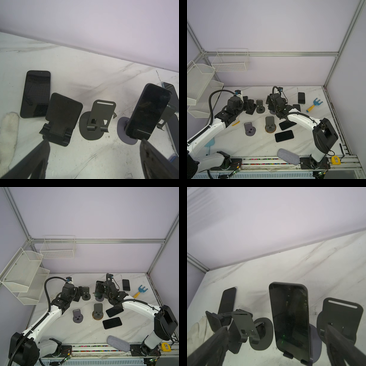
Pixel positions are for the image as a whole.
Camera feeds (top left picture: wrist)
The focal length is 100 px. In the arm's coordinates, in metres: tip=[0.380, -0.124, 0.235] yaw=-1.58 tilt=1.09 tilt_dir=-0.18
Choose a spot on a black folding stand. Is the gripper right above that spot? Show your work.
Black folding stand: at (61, 119)
Spot straight below the gripper: (72, 155)
Error right in the picture ~ -0.039 m
Error up in the picture ~ 0.060 m
Picture right, in the arm's axes = (cos(yaw), sin(yaw)) = (cos(-1.58), sin(-1.58)) = (-0.009, -1.000)
Picture up, in the arm's axes = (-sin(yaw), cos(yaw)) = (1.000, -0.009)
Move = error right * picture right + error up * picture up = -0.039 * (-0.009, -1.000) + 0.060 * (1.000, -0.009) = (0.060, 0.038) m
Target = tip + move = (0.380, -0.124) + (0.060, 0.038) = (0.440, -0.086) m
Distance to move = sqrt(0.060**2 + 0.038**2) = 0.071 m
Lined up (within 0.02 m)? 0.071 >= 0.02, so no
